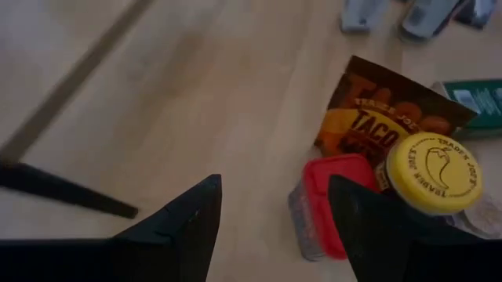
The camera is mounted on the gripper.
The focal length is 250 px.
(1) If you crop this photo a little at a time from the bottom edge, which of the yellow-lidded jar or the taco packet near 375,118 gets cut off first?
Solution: The yellow-lidded jar
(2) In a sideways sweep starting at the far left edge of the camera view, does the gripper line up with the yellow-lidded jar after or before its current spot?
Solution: After
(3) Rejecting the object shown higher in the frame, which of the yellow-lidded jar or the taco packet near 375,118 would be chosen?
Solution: The yellow-lidded jar
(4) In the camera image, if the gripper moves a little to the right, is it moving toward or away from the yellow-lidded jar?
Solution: Toward
